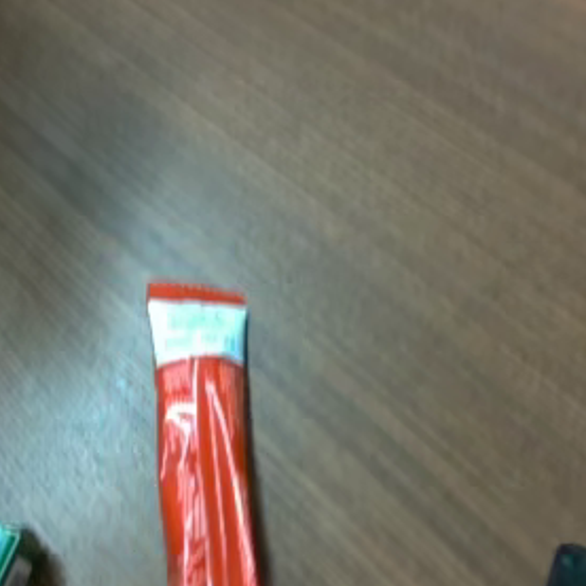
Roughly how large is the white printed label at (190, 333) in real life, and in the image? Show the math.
Real span ≈ 3.0 cm
Opposite edges: (153, 333), (244, 333)
Span in the image = 244 - 153 = 91 px
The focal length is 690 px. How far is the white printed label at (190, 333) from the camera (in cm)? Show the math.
Distance from the camera = focal length · real span / span in the image = 690 · 3.0 / 91 = 22.7 cm
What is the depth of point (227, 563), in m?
0.182
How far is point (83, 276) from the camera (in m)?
0.249
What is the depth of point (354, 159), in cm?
27.0
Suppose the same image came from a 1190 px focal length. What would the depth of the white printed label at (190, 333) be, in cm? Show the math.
Distance from the camera = focal length · real span / span in the image = 1190 · 3.0 / 91 = 39.2 cm
